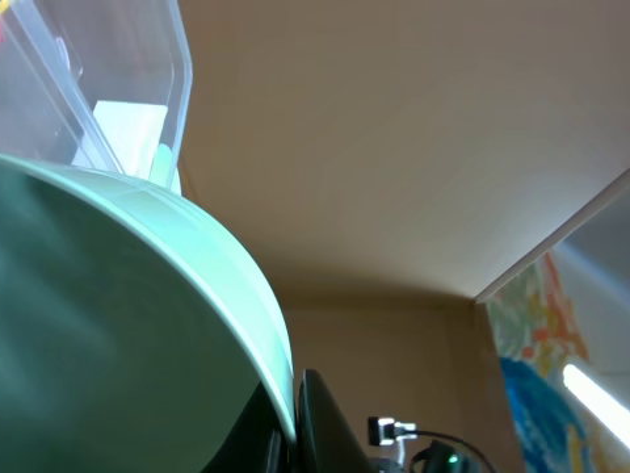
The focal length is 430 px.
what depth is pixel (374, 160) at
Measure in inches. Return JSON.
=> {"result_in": 28.0}
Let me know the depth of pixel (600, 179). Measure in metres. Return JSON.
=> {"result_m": 0.768}
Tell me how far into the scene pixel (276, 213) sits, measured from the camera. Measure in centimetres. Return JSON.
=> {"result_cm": 83.6}
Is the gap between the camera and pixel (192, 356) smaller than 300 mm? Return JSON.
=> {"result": true}
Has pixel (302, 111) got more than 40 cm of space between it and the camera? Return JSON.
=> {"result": true}
